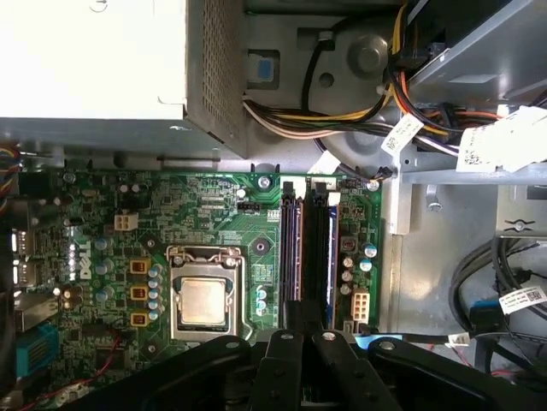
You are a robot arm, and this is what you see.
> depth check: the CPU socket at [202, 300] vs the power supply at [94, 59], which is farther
The CPU socket.
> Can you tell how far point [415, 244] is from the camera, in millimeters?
245 mm.
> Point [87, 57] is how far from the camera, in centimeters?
8.2 cm.
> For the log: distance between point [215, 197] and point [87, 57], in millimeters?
149 mm.
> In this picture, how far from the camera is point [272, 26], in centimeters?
22.7 cm.
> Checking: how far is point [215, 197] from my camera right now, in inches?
9.0 in.
